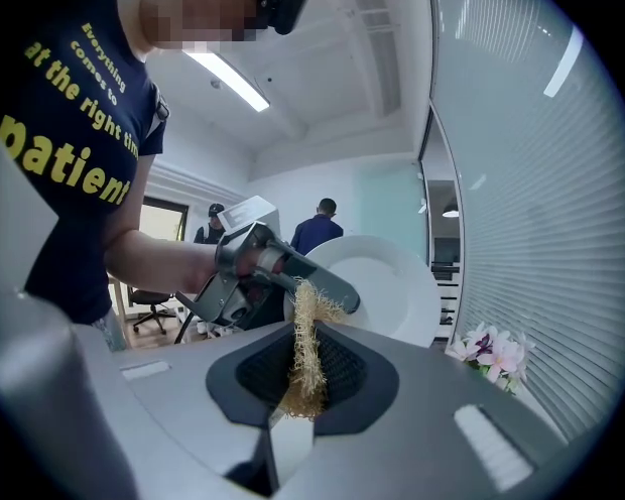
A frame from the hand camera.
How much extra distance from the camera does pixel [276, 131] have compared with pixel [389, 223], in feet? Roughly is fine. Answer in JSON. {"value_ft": 2}
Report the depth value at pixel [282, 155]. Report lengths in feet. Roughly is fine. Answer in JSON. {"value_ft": 9}
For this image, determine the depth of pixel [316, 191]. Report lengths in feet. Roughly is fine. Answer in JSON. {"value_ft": 7}
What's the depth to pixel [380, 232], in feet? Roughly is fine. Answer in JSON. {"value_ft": 6}
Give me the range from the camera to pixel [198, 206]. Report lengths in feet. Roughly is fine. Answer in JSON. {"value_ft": 7}
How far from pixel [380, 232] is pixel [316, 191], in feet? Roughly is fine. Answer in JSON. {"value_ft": 4}
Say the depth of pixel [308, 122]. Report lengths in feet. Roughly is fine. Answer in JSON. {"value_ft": 8}
